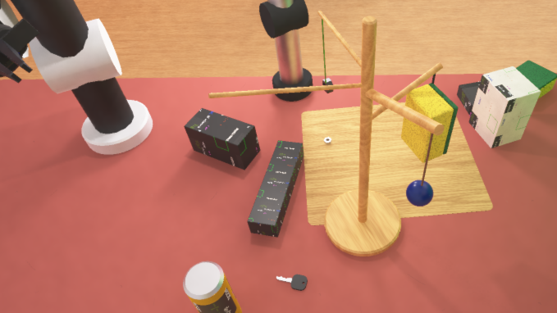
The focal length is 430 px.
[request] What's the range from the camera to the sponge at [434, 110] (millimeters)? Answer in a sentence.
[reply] Looking through the camera, the sponge at [434, 110] is about 522 mm away.
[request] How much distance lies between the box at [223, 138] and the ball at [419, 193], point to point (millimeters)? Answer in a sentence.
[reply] The distance of the box at [223, 138] from the ball at [419, 193] is about 442 mm.
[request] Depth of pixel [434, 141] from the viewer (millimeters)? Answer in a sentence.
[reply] The range from the camera to pixel [434, 141] is 551 mm.
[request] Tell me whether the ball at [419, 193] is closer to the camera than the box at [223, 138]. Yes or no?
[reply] yes
